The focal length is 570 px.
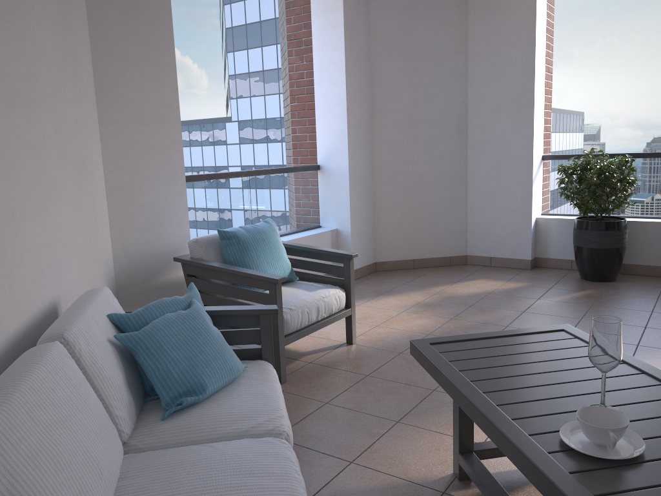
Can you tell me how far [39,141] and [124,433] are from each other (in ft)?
3.67

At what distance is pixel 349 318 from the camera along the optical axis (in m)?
3.67

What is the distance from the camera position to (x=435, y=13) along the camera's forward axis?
18.1 ft

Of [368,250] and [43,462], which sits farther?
[368,250]

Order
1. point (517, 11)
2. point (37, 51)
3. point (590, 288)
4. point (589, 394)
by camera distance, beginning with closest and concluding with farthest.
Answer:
point (589, 394), point (37, 51), point (590, 288), point (517, 11)

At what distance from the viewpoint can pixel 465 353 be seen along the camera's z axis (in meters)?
2.17

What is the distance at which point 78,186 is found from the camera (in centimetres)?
263

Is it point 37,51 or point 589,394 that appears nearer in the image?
point 589,394

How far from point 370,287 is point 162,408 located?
3.38m

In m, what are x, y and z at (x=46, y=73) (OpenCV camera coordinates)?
(-1.12, -0.69, 2.26)

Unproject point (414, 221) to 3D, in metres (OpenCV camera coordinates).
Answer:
(0.86, -0.27, 5.81)

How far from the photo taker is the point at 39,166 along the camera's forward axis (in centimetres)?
209

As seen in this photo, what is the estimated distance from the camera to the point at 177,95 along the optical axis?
3595 mm

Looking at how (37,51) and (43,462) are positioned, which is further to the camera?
(37,51)

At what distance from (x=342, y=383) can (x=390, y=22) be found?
12.3ft

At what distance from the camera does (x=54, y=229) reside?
222cm

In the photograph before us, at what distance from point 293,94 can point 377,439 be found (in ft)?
12.5

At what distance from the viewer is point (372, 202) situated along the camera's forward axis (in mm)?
5678

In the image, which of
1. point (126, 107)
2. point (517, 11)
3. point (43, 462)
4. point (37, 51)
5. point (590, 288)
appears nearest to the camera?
point (43, 462)

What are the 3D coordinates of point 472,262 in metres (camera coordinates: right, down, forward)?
(1.48, 0.15, 5.96)

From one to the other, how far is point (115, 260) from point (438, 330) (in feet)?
6.97

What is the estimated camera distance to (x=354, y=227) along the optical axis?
5418mm

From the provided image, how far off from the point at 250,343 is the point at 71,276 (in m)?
0.80
